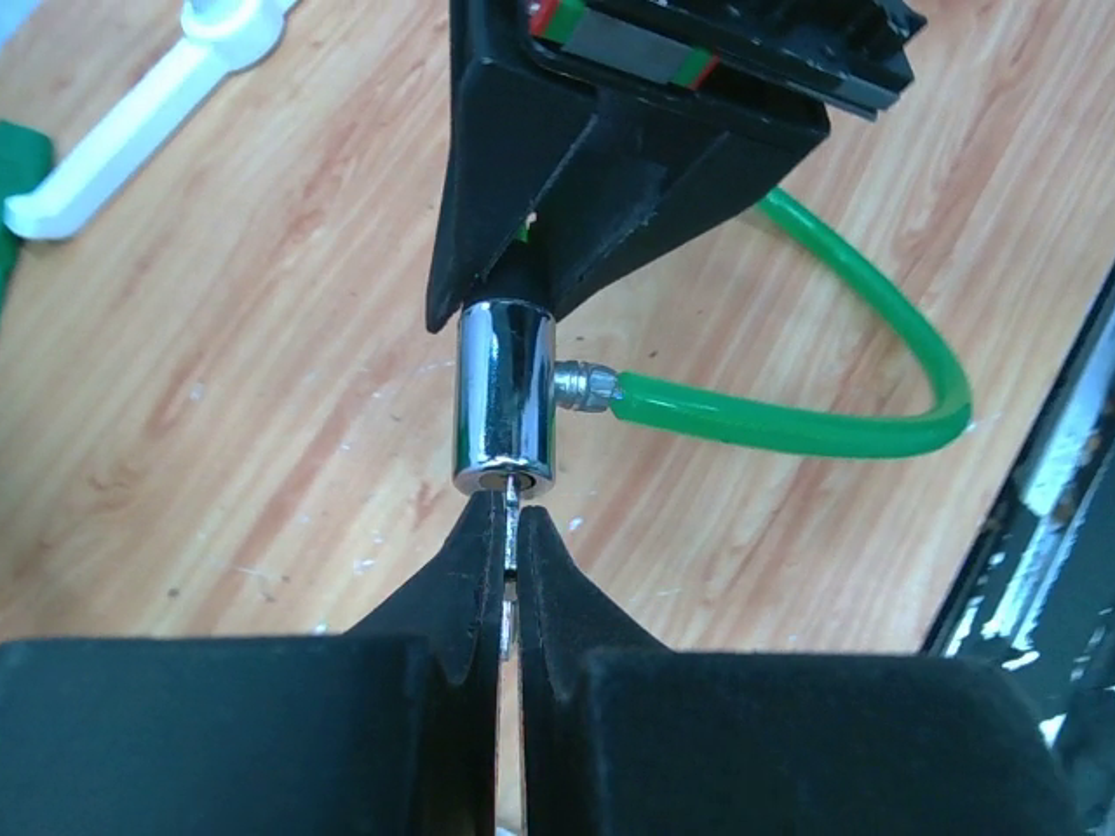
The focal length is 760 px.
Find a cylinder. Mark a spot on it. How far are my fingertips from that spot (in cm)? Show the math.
Where the fingertips would meet: pixel (513, 519), depth ≈ 14.9 cm
Cylinder: pixel (506, 326), depth ≈ 16.0 cm
Forward = object depth − fingertip depth = 16.0 − 14.9 = 1.1 cm
Right of the fingertips ≈ -0.2 cm
Down from the fingertips ≈ -3.9 cm
Total distance = √(forward² + right² + down²) = √(1.1² + (-0.2)² + (-3.9)²) = 4.1 cm
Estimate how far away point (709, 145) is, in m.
0.135
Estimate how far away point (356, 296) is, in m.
0.397
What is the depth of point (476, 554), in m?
0.108
